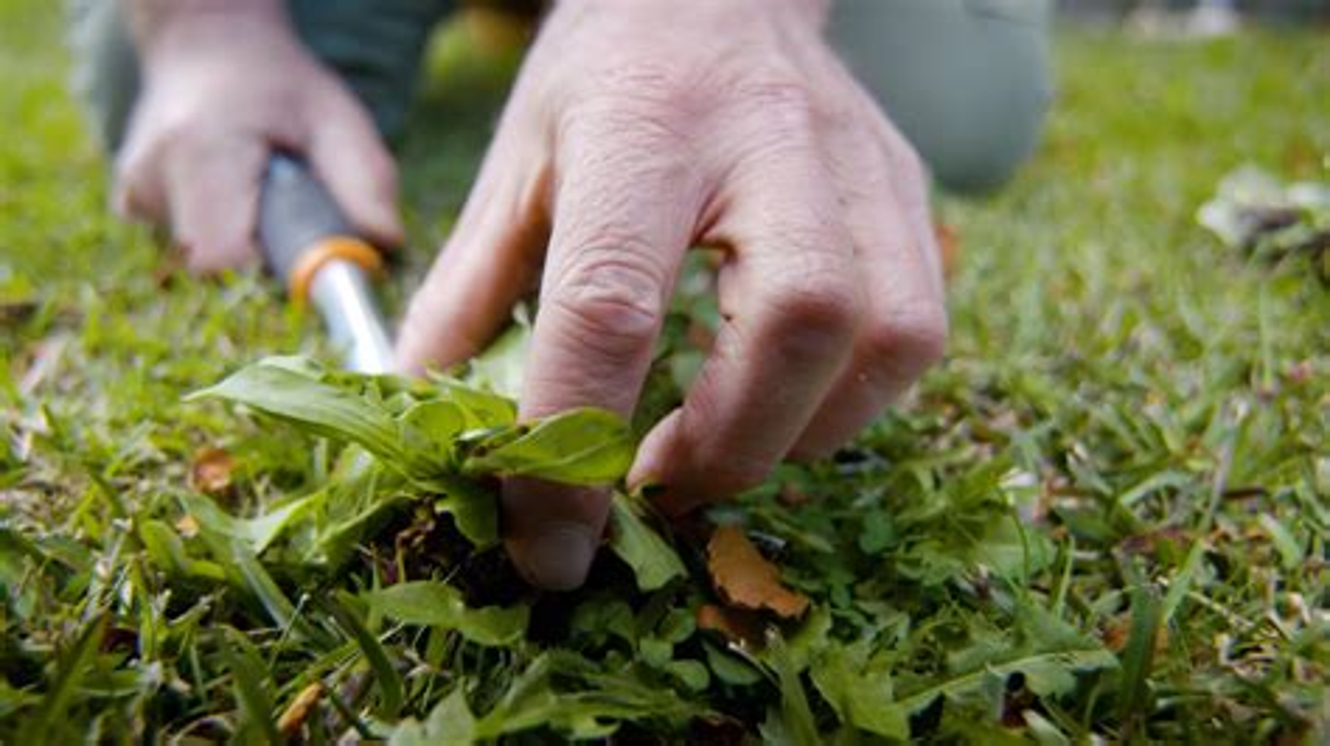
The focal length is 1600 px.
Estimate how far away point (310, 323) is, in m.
0.579
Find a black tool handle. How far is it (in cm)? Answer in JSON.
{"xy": [296, 214], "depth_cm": 62.1}
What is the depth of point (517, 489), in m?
0.387
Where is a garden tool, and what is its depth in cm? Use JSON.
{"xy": [324, 262], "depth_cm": 58.6}
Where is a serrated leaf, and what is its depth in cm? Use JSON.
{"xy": [310, 405], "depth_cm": 38.2}
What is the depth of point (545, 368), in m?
0.386
